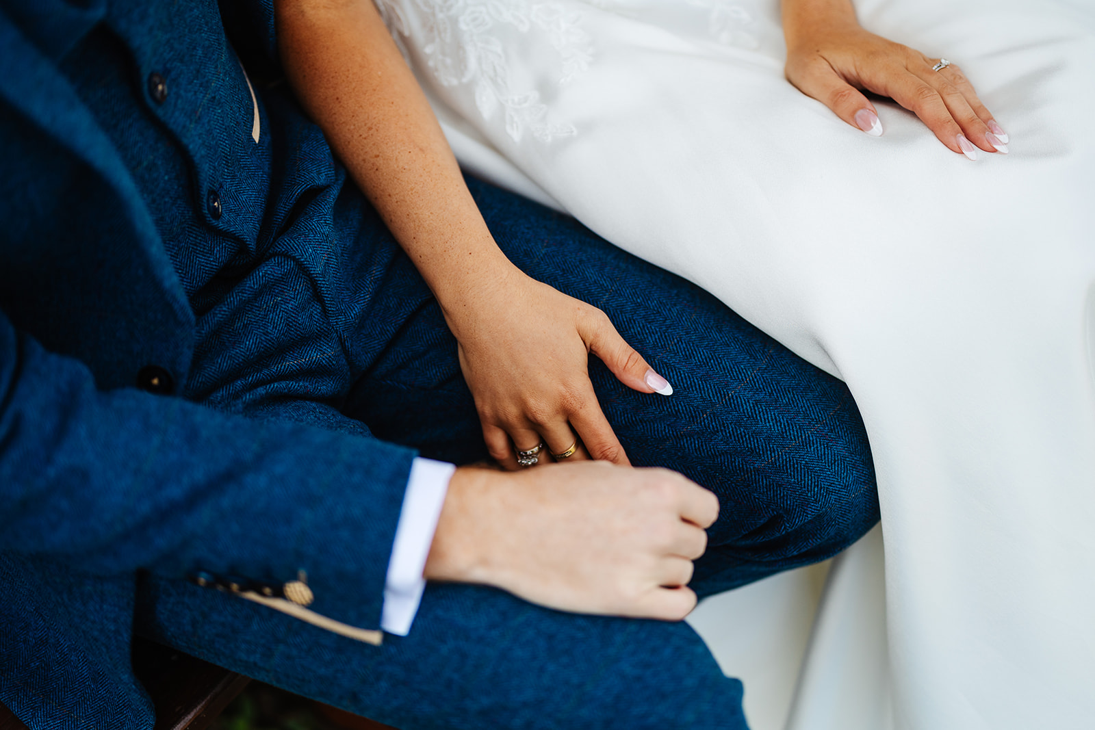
**Which of the two, the white shirt cuff near 413,542 or the point at 191,176, is further from the camera?**
the point at 191,176

**please estimate depth for the point at 33,363**
37.4 cm

**distance the white shirt cuff near 413,542 and the point at 191,176**
23.4 cm

**How far do you reckon the point at 614,98 is from the point at 256,299?**
26.3 cm

**What's the camera's distance to the point at 614,98?**
57.0 cm

**Looking at this photo, what's the depth of the point at 256,299?**
50.7 cm

